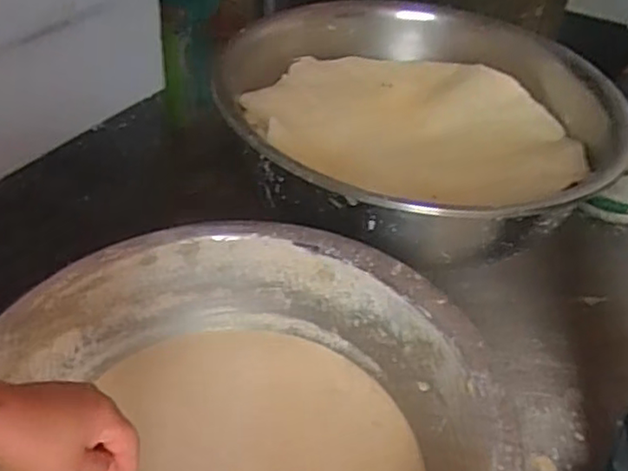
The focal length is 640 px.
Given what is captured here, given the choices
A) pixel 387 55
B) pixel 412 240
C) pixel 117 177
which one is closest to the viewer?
pixel 412 240

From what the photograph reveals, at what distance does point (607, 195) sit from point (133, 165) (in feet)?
4.220

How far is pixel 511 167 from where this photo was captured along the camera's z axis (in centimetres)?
108.5

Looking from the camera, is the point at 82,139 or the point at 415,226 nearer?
the point at 415,226

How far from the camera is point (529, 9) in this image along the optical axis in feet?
5.188

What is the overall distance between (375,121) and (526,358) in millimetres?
803

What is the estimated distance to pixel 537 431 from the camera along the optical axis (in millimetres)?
1384

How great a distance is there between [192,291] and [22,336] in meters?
0.214

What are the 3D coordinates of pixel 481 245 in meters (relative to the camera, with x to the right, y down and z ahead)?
(0.239, 0.013, 0.916)

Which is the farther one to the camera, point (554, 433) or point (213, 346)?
point (554, 433)

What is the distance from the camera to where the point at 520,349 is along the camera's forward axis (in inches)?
62.39

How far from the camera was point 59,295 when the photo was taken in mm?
734

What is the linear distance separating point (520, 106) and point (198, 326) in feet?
2.236

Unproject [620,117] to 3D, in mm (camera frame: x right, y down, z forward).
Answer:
(478, -184, 999)

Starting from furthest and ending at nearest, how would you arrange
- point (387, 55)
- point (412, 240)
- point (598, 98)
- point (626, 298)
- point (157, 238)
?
point (626, 298), point (387, 55), point (598, 98), point (412, 240), point (157, 238)

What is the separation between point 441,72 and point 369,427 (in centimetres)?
72.1

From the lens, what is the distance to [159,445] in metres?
0.746

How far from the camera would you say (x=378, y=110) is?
1.111m

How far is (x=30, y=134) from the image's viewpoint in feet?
3.905

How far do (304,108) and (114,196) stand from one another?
1.669ft

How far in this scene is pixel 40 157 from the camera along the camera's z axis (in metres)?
1.218

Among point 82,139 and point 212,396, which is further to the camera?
point 82,139

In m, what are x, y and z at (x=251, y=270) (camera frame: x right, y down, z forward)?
(-0.080, 0.045, 0.830)
